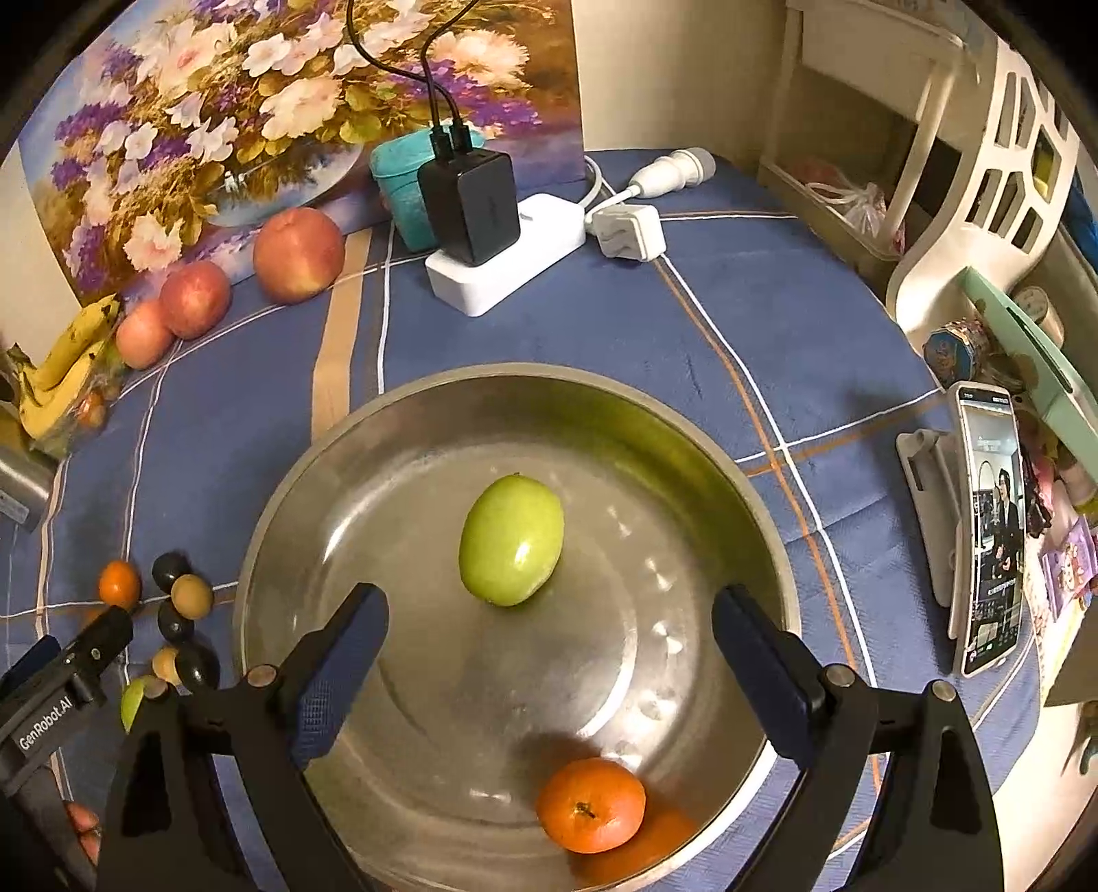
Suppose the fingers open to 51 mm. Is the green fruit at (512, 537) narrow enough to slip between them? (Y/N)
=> Y
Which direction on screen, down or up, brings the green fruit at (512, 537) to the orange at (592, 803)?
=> down
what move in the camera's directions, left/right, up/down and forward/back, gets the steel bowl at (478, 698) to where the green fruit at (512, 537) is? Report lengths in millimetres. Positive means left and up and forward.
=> (-16, +71, -7)
